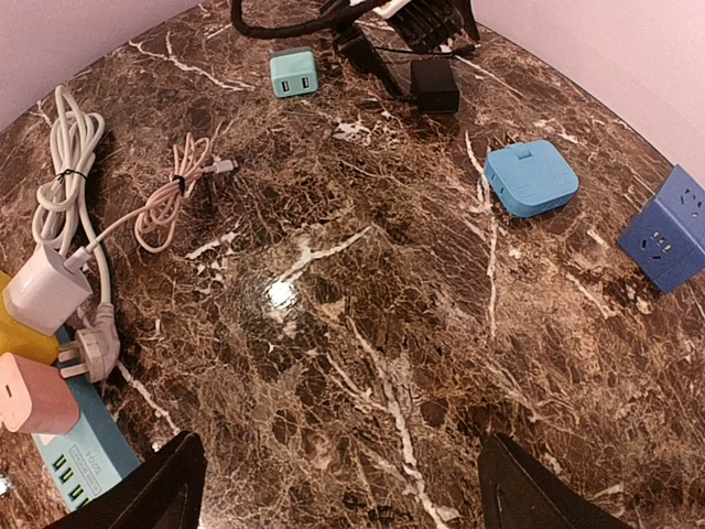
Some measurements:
If you guide a person facing the camera toward the pink plug by clock directions, with 12 straight ahead, is it closer to 3 o'clock or 9 o'clock?
A) 3 o'clock
B) 9 o'clock
Answer: A
If I push the pink plug from its left side, will it move toward the centre or away from the centre of the photo?
A) away from the centre
B) toward the centre
Answer: B
